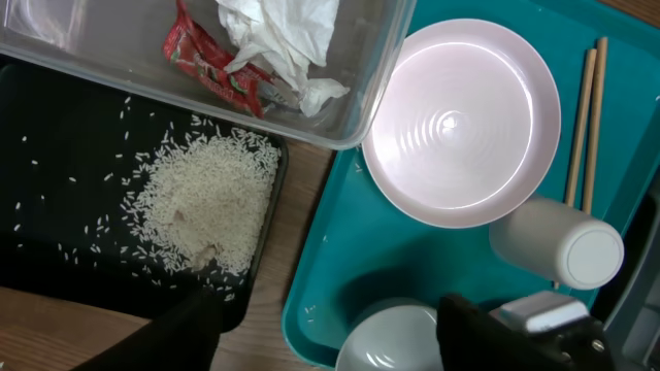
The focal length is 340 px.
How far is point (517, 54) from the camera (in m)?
0.31
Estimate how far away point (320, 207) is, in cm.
31.0
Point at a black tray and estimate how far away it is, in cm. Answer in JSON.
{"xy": [60, 109], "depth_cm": 29.1}
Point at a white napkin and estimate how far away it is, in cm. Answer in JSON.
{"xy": [281, 30], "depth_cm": 25.1}
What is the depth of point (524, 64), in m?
0.31
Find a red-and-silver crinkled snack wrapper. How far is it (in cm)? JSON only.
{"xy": [193, 52], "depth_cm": 24.8}
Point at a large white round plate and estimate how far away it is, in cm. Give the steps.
Location: (461, 140)
Edges: (428, 223), (507, 29)
Size in the image = √((507 - 428)² + (223 - 29)²) = 209 px
Actual size ≈ 18.9 cm
Depth = focal length × actual size / size in the image = 340 × 18.9 / 209 = 30.7 cm
